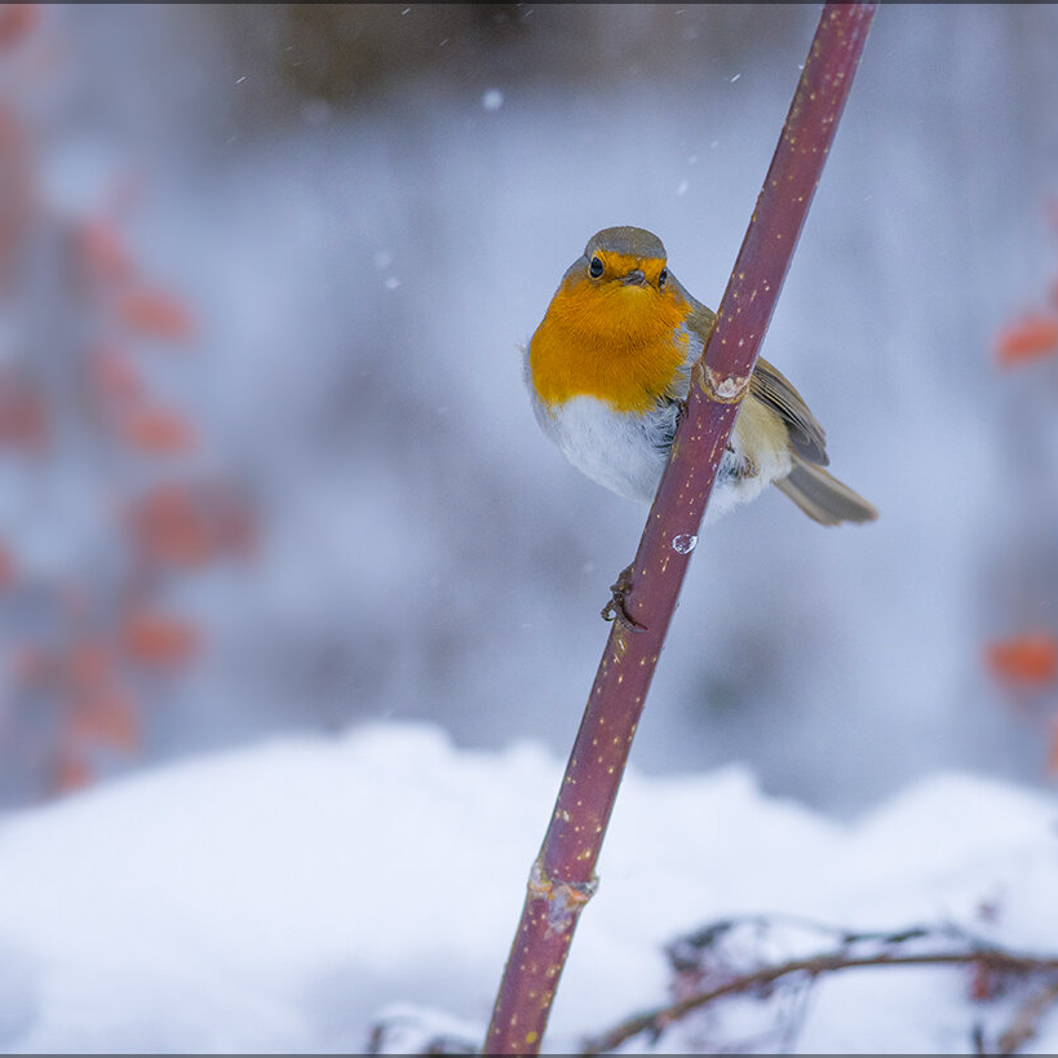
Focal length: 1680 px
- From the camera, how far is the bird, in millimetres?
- 436 millimeters.
